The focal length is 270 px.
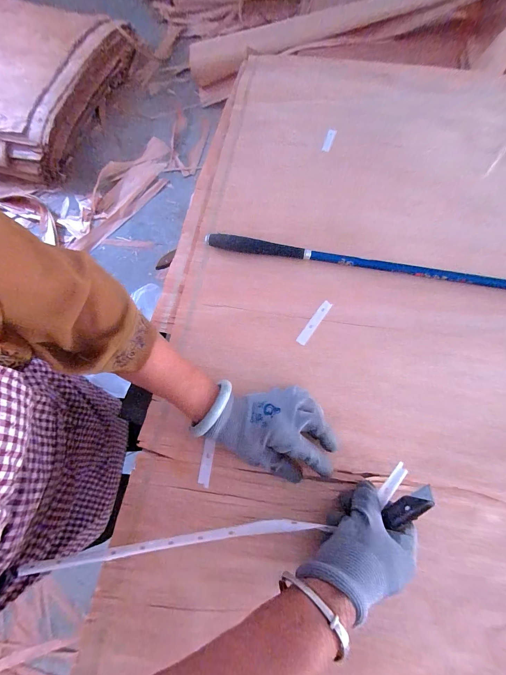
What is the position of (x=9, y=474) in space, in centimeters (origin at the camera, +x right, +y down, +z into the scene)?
(-18.7, 10.5, 20.9)

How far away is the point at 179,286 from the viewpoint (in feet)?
1.389

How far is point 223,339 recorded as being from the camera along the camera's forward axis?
0.391 m

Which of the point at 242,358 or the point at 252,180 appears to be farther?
the point at 252,180

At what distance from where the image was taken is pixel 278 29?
1559 mm

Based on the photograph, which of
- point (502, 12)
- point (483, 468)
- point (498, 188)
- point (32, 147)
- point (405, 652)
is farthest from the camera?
point (502, 12)

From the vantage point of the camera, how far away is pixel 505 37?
1.295 metres

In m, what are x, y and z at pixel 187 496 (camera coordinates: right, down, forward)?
(-0.076, 0.185, 0.321)

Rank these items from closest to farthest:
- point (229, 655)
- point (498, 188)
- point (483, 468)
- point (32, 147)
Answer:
point (229, 655)
point (483, 468)
point (498, 188)
point (32, 147)

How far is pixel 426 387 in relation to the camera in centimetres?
36.3

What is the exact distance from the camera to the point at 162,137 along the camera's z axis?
1709 millimetres

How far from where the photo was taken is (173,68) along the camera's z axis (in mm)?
1937

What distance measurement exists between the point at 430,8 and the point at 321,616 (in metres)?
2.569

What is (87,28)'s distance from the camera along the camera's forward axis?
1.652 metres

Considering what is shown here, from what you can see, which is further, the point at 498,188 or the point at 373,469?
the point at 498,188

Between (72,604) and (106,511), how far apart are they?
649 millimetres

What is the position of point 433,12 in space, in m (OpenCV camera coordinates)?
(1.018, -1.833, 1.548)

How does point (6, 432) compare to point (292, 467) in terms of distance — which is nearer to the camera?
point (6, 432)

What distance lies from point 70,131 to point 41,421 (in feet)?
6.241

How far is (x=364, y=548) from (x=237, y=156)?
589mm

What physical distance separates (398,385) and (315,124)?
506mm

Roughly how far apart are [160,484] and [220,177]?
48.9cm

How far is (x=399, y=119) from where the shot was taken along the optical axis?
1.692ft
